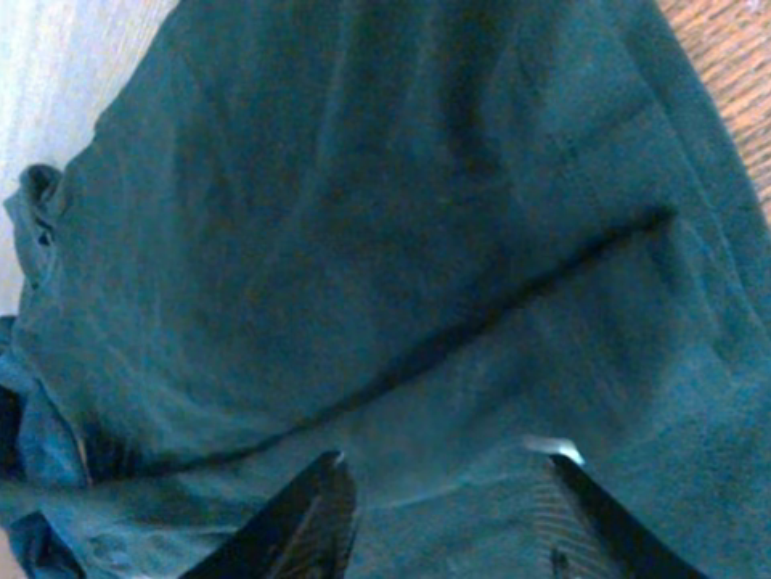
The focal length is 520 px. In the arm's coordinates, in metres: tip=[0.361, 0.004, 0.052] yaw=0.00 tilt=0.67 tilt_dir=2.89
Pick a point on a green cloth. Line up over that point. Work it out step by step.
Green cloth: at (408, 248)
Where the gripper would land: (572, 374)
Gap right in the image ≈ -0.058 m
Gap up in the image ≈ 0.026 m
Image right, in the arm's axes = (cos(yaw), sin(yaw)) = (cos(0.00), sin(0.00)) = (1.000, 0.000)
Image up, in the arm's axes = (-sin(yaw), cos(yaw)) = (0.000, 1.000)
Move = gap right × image right + gap up × image up = -0.058 × (1.000, 0.000) + 0.026 × (0.000, 1.000) = (-0.058, 0.026) m
Target = tip + move = (0.361, 0.004) + (-0.058, 0.026) = (0.303, 0.030) m
Length of the move = √((-0.058)² + 0.026²) = 0.064 m
Lined up already (within 0.02 m)? 0.064 ≥ 0.02, so no
